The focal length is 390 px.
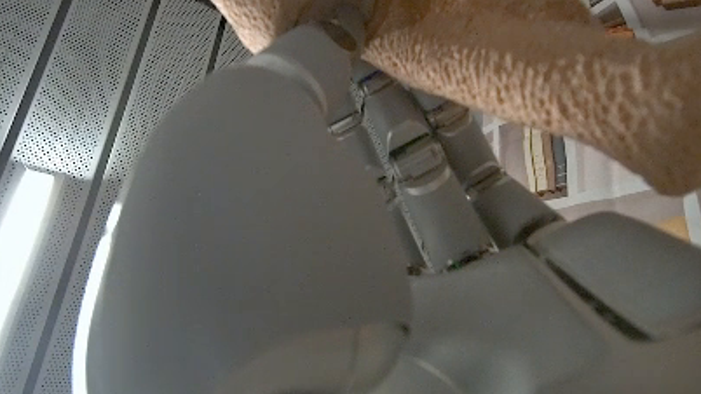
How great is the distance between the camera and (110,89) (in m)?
1.044

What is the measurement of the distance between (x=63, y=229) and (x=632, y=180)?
119.8cm

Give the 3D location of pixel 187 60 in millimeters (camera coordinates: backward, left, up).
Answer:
(-1175, 505, 391)

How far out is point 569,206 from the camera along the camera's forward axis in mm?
670

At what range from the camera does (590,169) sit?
65.2 cm

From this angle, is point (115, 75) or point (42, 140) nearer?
point (42, 140)

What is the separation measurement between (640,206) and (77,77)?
1.255m

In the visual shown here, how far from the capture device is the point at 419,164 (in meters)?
0.118

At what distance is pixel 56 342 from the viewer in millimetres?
936

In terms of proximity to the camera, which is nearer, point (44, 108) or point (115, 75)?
point (44, 108)

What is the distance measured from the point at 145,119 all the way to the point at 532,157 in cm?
100.5

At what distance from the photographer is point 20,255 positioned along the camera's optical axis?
86.9cm

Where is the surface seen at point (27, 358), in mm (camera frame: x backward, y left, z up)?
(-901, 745, -339)

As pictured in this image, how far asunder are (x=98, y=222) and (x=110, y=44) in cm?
45.3

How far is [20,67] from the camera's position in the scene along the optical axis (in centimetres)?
92.6

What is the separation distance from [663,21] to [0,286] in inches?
53.33

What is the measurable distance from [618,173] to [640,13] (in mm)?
265

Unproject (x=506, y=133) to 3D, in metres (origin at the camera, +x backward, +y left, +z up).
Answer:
(-0.812, -0.326, 0.124)

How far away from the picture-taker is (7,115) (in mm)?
905

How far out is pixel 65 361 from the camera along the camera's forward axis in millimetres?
943

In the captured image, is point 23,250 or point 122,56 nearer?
point 23,250
